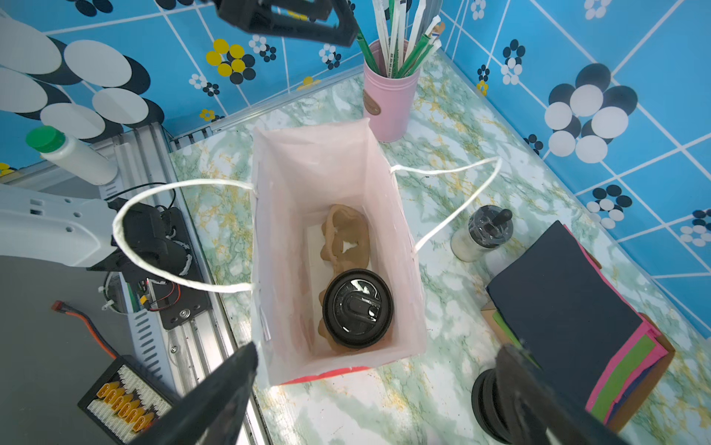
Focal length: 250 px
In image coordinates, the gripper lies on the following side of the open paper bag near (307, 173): right.
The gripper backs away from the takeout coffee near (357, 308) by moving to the right.
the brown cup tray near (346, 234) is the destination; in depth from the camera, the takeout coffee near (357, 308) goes farther
